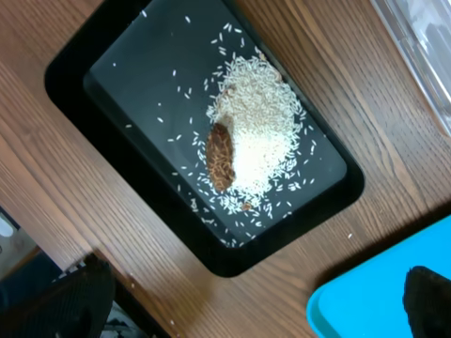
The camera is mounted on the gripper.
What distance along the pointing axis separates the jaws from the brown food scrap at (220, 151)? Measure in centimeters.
19.9 centimeters ahead.
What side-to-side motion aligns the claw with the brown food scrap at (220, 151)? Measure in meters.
That's 0.038 meters to the left.
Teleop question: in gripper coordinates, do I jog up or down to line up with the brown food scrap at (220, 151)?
It's down in the gripper's frame.
